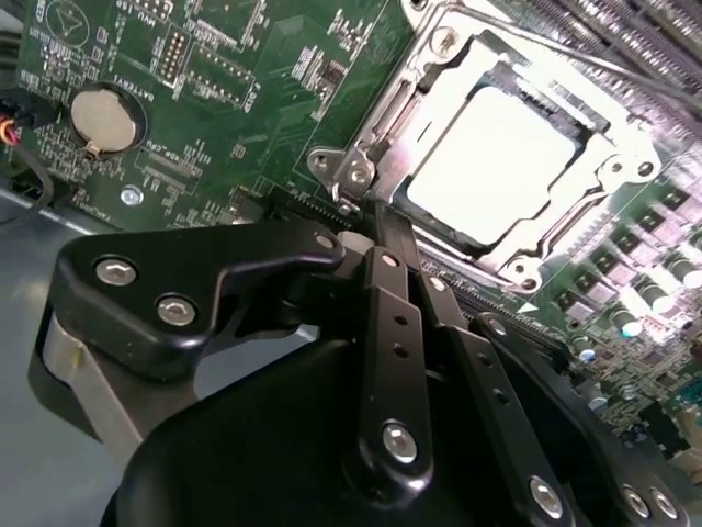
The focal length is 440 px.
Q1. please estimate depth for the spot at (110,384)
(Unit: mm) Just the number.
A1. 67

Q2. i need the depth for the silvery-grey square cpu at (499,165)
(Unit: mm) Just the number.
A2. 138

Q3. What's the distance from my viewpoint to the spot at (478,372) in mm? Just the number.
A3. 86

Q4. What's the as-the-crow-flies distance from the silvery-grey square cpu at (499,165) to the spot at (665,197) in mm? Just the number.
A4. 65

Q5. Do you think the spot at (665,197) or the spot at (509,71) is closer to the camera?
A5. spot at (509,71)

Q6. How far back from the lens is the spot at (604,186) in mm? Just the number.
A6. 144

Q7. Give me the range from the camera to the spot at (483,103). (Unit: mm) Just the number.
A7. 128

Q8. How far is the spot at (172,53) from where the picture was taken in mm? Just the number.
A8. 131

